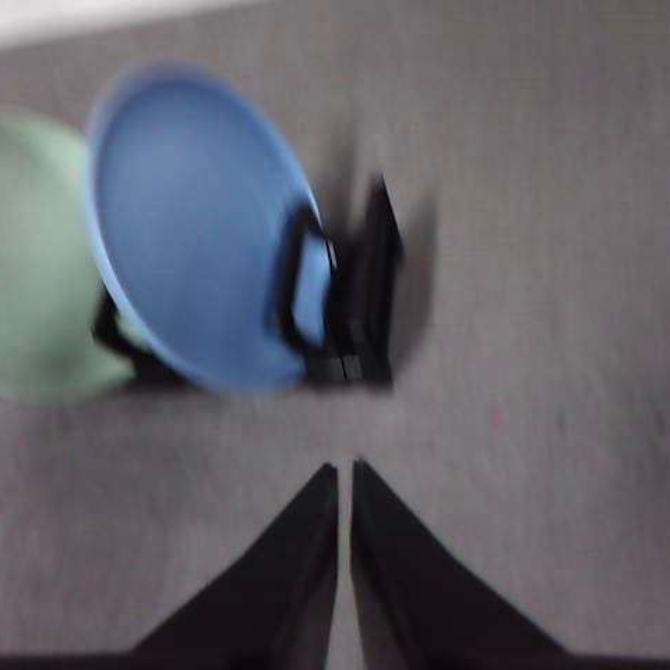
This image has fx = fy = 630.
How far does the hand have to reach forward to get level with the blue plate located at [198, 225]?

0.279 m

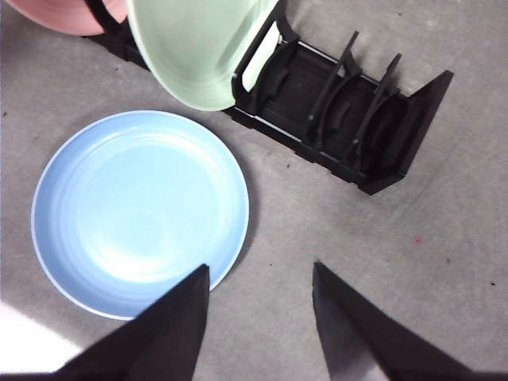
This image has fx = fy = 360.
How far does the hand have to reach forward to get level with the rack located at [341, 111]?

0.291 m

